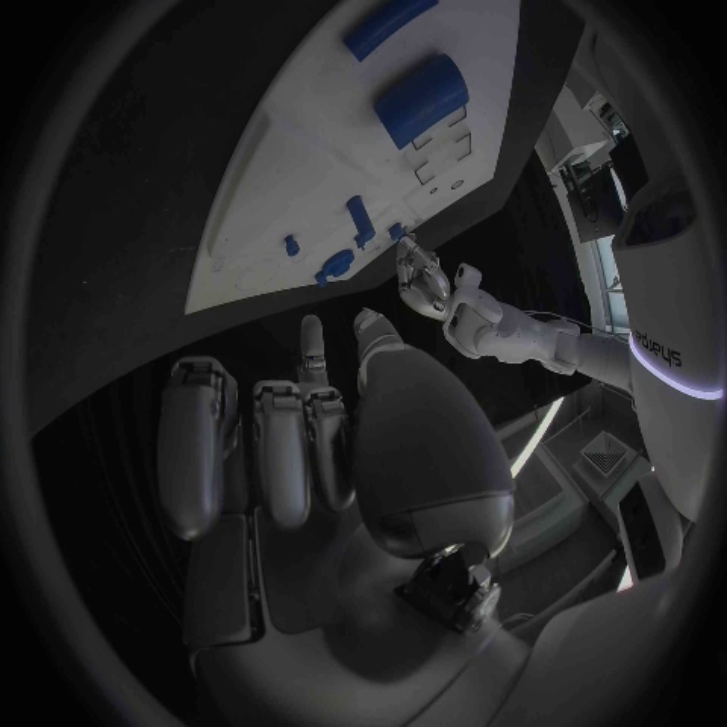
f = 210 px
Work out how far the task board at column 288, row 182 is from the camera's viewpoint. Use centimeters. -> Looks like 12.3 cm.
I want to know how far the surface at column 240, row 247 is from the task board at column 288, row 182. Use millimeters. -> Roughly 66 mm.
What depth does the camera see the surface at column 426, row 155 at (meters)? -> I'd say 0.154 m.
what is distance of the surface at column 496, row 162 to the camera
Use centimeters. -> It's roughly 22.7 cm from the lens.
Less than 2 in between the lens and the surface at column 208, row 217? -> no
